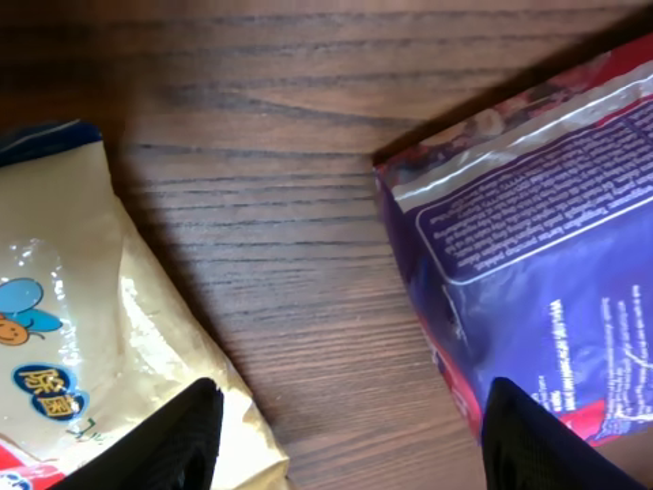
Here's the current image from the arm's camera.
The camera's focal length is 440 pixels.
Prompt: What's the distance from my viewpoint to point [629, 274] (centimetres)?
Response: I'd estimate 9.7 cm.

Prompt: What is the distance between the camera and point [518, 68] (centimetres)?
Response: Depth: 11.9 cm.

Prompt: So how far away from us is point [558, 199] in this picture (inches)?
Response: Looks like 3.7 in.

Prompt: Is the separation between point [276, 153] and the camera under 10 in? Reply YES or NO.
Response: YES

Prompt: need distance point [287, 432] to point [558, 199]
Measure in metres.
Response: They're about 0.155 m apart.

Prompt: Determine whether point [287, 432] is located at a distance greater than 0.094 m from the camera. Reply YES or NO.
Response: YES

